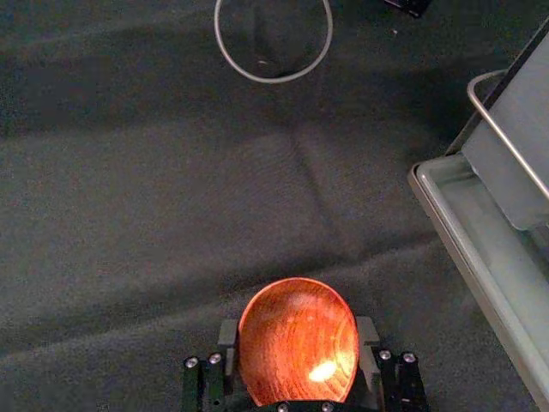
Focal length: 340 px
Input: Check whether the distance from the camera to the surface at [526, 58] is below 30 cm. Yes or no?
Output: yes
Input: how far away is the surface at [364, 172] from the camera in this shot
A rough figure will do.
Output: 24 cm or so.
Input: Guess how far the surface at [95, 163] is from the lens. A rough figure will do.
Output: Its depth is about 24 cm.
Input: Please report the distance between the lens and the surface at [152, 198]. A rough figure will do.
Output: 23 cm or so.
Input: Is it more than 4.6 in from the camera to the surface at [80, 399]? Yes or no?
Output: yes
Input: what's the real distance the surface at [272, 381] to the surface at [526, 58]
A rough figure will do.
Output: Best guess: 18 cm.
